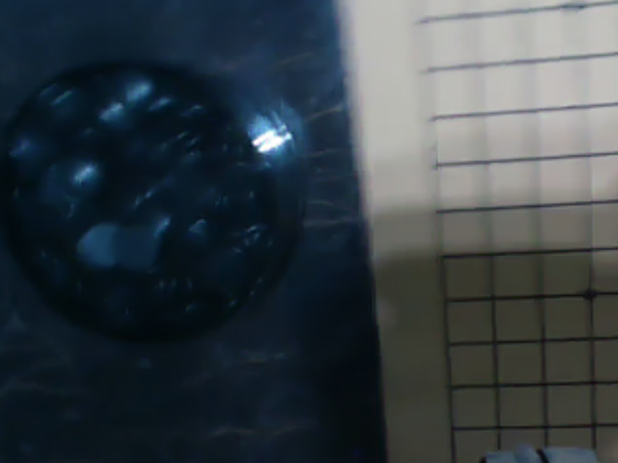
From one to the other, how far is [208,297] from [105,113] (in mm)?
92

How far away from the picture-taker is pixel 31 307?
46.7cm

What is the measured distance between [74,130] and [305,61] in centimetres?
11.0

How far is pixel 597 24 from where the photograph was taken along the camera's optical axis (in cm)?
39.9

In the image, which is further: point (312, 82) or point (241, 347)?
point (241, 347)

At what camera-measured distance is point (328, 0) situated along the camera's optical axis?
1.369 feet

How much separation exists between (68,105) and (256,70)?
3.48 inches

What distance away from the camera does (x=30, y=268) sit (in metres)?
0.407

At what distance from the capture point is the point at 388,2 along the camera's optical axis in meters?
0.413

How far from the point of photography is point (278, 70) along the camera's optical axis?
42.6cm

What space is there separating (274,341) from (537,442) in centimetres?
14.4

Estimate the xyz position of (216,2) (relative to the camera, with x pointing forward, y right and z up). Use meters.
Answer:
(0.426, -0.043, 0.107)

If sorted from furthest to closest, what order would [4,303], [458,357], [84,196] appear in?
[4,303] → [458,357] → [84,196]

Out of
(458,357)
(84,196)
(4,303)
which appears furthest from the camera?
(4,303)

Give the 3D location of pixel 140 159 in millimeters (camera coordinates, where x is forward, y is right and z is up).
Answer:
(398, -74, 31)

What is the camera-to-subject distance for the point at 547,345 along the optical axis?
0.425 metres

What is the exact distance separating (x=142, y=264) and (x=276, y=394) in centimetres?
10.2

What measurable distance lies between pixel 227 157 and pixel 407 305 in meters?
0.117

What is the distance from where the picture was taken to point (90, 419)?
1.550 feet

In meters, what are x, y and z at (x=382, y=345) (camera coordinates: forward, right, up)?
(0.439, 0.037, -0.058)

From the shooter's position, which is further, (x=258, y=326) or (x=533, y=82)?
(x=258, y=326)

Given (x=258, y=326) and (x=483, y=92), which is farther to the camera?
(x=258, y=326)

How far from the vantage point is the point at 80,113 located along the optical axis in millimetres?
395
